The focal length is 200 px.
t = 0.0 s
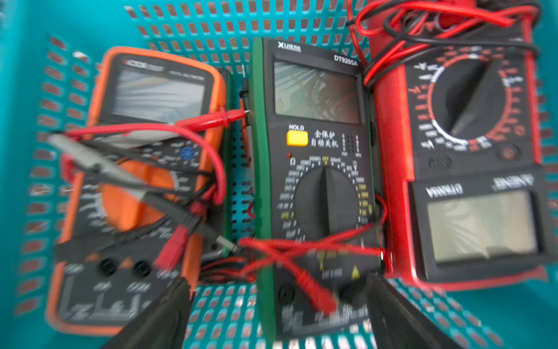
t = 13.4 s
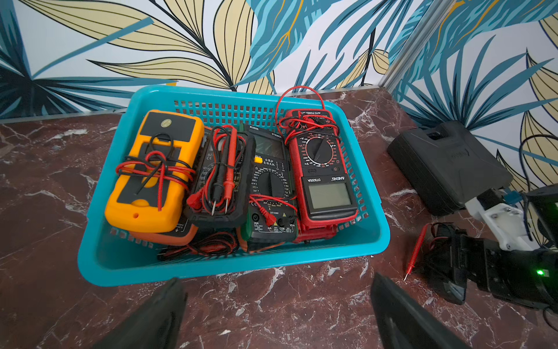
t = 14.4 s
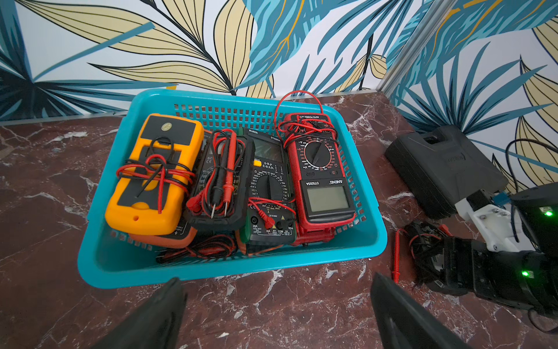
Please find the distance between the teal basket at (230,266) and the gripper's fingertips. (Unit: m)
Something like 0.130 m.
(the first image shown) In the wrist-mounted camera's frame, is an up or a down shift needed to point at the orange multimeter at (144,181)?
Should be up.
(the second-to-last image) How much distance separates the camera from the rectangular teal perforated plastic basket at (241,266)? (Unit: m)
The rectangular teal perforated plastic basket at (241,266) sits about 0.207 m away.
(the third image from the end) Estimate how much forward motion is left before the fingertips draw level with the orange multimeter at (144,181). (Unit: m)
About 0.042 m.
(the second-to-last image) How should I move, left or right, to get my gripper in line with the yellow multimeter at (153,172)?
My answer: left.
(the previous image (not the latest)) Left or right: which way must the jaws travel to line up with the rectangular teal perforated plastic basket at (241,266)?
It's left for the rectangular teal perforated plastic basket at (241,266).
